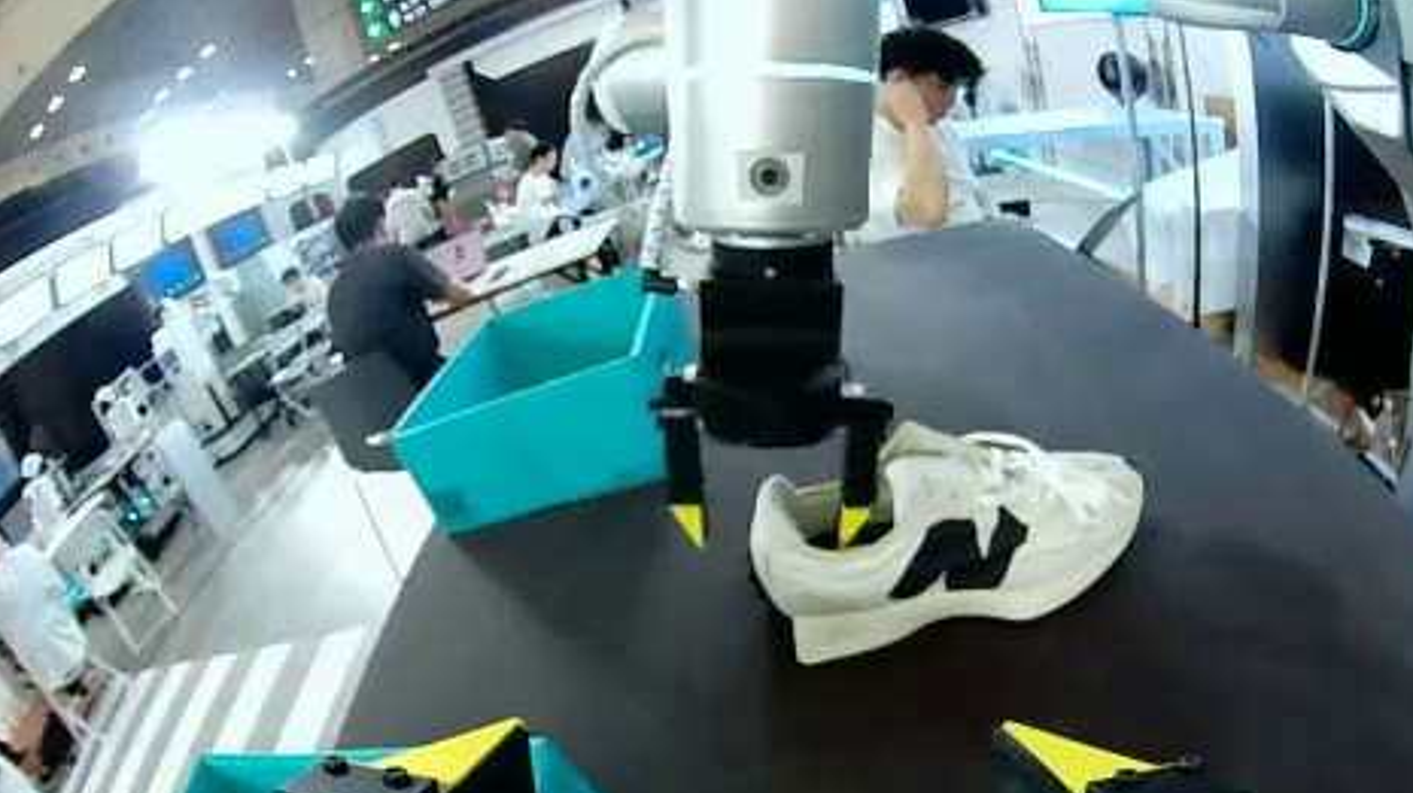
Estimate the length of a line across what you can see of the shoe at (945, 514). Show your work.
Physical span: about 12.6 cm
Opposite edges: (928, 431), (966, 615)
Span in pixels = sqrt((966 - 928)^2 + (615 - 431)^2) = 188 px
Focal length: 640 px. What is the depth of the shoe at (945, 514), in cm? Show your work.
Distance = focal length * physical span / span in pixels = 640 * 12.6 / 188 = 42.9 cm
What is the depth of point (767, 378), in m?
0.286
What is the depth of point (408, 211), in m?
5.284
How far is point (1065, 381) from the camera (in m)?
0.627
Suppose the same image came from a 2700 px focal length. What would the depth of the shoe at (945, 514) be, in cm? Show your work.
Distance = focal length * physical span / span in pixels = 2700 * 12.6 / 188 = 181.0 cm
